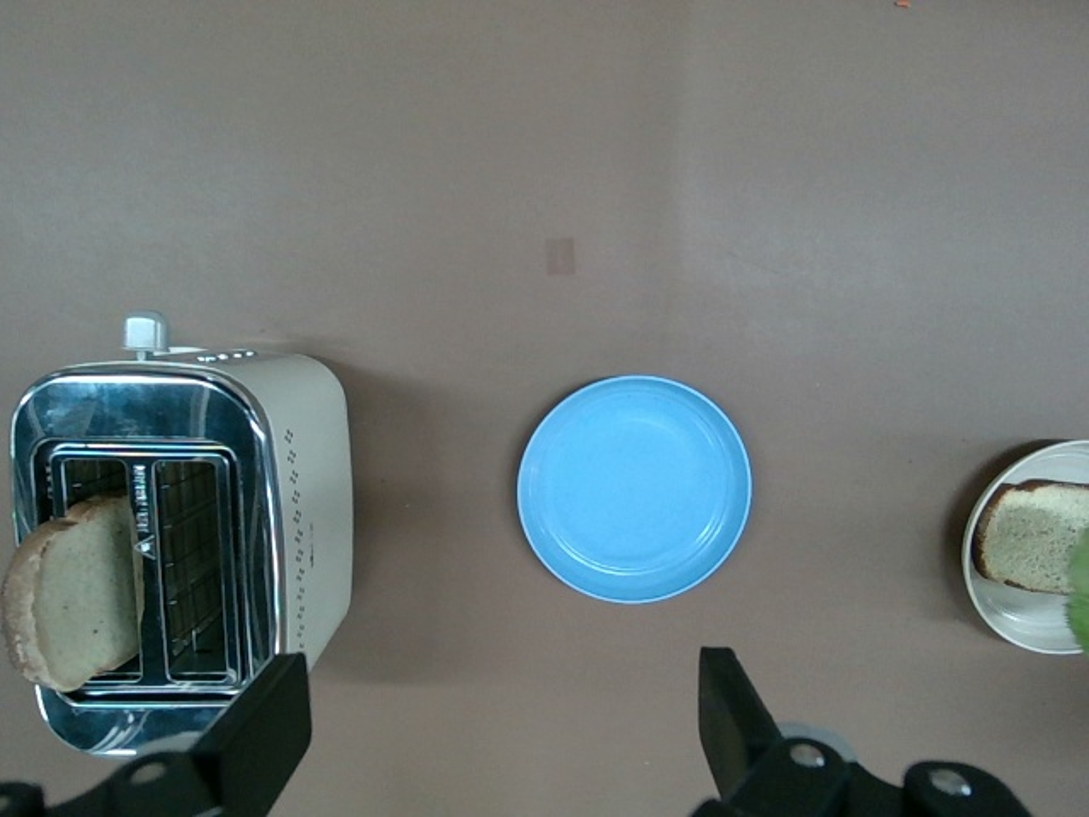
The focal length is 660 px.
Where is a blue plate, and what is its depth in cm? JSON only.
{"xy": [633, 477], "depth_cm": 57.3}
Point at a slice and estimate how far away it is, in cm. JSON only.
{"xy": [74, 586], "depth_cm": 37.1}
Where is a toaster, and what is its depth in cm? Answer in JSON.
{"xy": [222, 441], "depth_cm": 38.0}
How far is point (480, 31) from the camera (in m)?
0.521
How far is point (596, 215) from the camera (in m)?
0.546
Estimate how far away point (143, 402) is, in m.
0.374
